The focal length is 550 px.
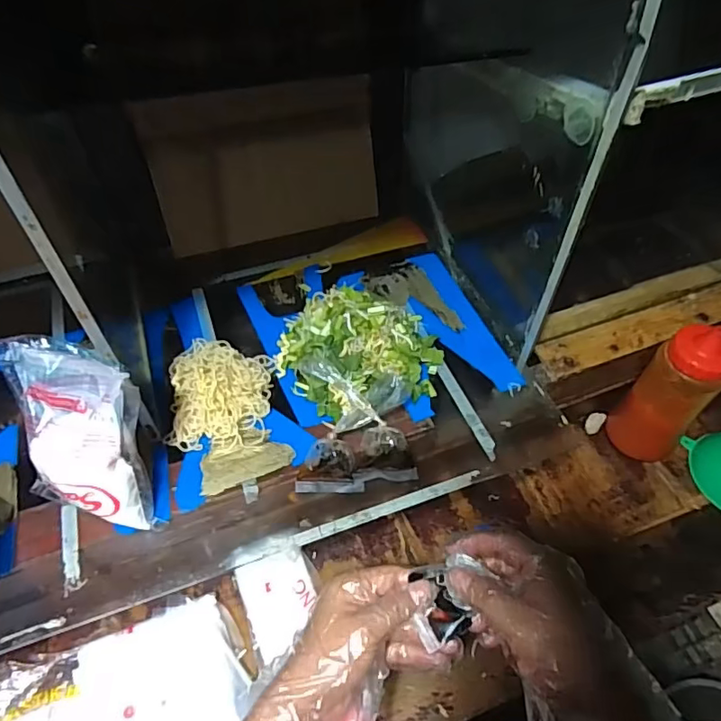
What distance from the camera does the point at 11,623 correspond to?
41.6cm

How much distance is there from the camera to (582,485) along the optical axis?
633 mm

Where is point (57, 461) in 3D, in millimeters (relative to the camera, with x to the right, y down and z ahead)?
(-236, 78, 428)

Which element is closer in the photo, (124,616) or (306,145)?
(124,616)

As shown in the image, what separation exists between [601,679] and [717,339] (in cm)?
34.1

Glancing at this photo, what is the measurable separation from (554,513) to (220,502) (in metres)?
0.365

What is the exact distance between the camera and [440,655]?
1.334 ft

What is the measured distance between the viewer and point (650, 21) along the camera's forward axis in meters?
0.323

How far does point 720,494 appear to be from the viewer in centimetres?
62.1

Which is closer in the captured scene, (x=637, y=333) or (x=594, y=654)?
(x=594, y=654)

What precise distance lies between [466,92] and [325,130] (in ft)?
0.661

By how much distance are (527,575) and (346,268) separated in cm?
42.0

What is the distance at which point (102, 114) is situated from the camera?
557mm

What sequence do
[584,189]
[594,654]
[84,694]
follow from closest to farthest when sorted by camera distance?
[594,654], [584,189], [84,694]

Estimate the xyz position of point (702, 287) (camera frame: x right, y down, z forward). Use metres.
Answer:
(0.398, -0.085, 0.644)

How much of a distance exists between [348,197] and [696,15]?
18.59 inches

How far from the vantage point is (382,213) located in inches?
29.34

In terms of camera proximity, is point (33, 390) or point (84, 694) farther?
point (84, 694)

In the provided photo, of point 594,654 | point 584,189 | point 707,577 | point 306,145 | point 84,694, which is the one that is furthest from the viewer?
point 306,145

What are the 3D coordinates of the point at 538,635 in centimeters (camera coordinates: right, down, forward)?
(11.2, 17.3, 34.7)

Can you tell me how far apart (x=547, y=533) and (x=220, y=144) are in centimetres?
56.7

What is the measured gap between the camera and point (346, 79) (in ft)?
2.045

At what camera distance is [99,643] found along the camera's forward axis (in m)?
0.518
